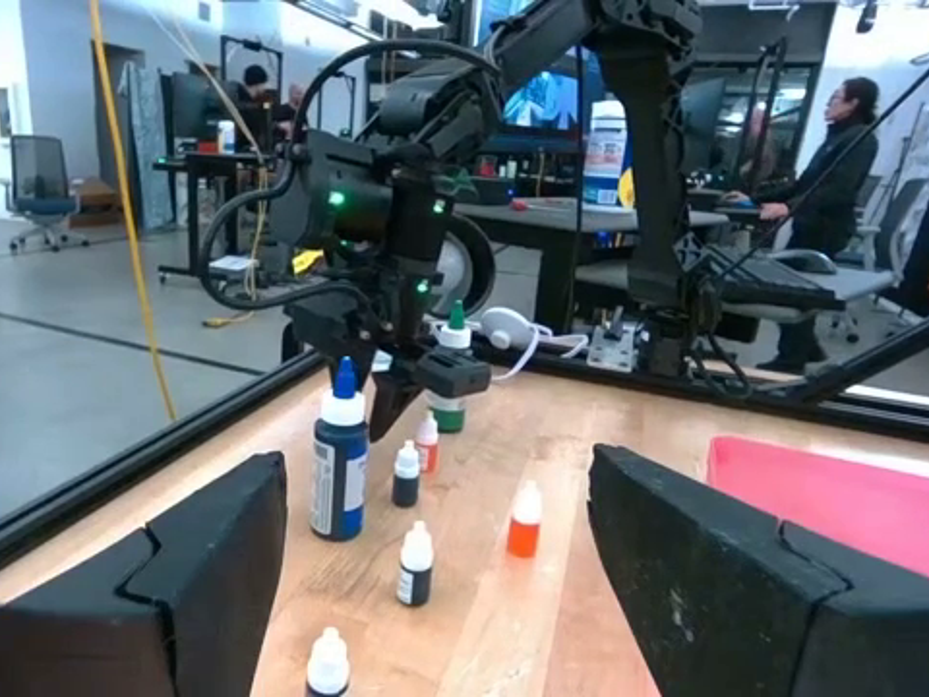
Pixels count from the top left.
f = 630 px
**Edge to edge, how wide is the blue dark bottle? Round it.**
Roughly 3 centimeters.

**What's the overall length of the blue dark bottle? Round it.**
Roughly 12 centimeters.

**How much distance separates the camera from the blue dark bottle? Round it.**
Roughly 38 centimeters.

